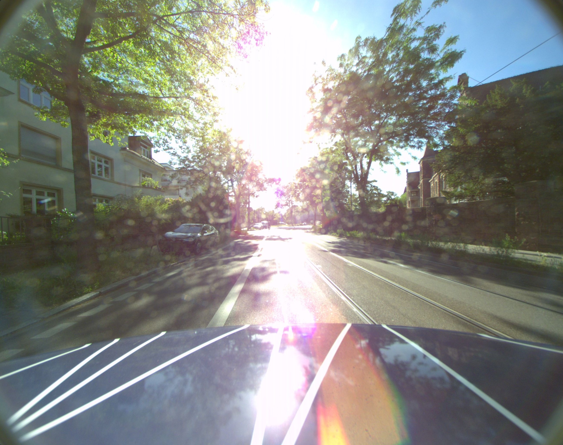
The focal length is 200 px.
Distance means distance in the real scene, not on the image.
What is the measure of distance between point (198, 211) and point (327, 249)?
20649 millimetres

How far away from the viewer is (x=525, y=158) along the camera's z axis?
34.7 ft

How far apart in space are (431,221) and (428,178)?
53.5 meters

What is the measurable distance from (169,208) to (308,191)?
91.7 feet

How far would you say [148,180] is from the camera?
19259 mm

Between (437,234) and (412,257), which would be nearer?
(412,257)

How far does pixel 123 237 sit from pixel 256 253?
24.0 ft

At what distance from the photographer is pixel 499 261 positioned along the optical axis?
20.4ft

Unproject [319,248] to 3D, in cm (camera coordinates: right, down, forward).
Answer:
(226, 148, 1212)

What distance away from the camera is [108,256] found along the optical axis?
594 centimetres

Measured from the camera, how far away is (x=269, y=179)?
37097 millimetres

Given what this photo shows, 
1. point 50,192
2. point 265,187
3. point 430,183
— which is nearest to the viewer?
point 50,192

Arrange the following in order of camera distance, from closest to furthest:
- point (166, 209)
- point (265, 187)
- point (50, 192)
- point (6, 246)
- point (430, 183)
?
point (6, 246) < point (50, 192) < point (166, 209) < point (265, 187) < point (430, 183)

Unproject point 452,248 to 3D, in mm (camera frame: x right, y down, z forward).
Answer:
(7054, 1001, 8229)

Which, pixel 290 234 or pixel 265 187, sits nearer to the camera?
pixel 290 234

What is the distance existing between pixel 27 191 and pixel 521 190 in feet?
78.8

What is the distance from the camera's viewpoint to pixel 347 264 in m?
7.74

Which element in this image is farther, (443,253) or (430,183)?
(430,183)

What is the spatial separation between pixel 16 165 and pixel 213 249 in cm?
1077

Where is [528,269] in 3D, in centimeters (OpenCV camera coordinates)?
(728, 131, 586)

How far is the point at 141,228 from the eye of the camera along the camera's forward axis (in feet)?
42.2

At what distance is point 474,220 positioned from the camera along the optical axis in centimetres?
1018

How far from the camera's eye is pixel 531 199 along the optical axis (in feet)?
25.8
